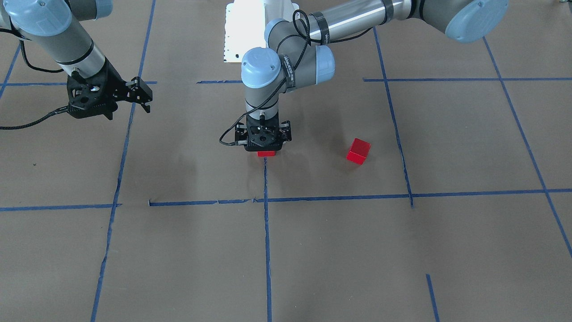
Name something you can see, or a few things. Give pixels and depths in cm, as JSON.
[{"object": "red block tilted", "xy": [358, 153], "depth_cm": 84.9}]
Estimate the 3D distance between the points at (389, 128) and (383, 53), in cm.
29.6
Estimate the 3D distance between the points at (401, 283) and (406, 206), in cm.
20.4
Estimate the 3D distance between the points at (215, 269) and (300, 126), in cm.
46.3
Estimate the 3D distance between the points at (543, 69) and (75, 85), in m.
1.392
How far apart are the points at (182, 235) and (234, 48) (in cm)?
62.3
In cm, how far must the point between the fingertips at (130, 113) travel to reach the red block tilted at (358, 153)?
59.4
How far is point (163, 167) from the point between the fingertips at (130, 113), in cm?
17.3
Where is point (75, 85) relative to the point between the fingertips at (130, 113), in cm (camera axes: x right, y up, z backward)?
-1.5, 2.5, 17.3
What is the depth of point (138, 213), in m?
0.808
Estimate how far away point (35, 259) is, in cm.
75.3
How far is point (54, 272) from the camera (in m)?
0.745
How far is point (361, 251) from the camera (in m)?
0.790
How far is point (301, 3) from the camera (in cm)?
114.3
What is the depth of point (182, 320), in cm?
71.2
